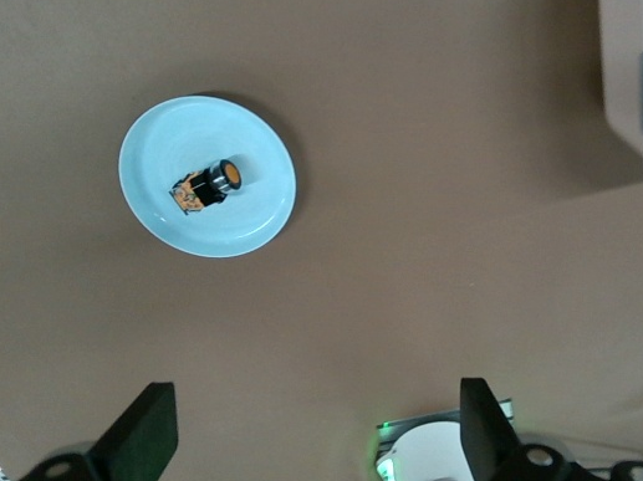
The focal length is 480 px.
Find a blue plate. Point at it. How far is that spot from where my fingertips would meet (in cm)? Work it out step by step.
Where the fingertips would meet: pixel (321, 390), depth ≈ 16.4 cm
Blue plate: pixel (187, 133), depth ≈ 50.2 cm
Forward = object depth − fingertip depth = 50.2 − 16.4 = 33.8 cm
Right of the fingertips ≈ -16.2 cm
Down from the fingertips ≈ -14.0 cm
Straight-line distance = √(forward² + right² + down²) = √(33.8² + (-16.2)² + (-14.0)²) = 40.0 cm
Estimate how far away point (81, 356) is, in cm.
64.0
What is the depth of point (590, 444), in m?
0.72
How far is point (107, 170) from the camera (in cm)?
52.4
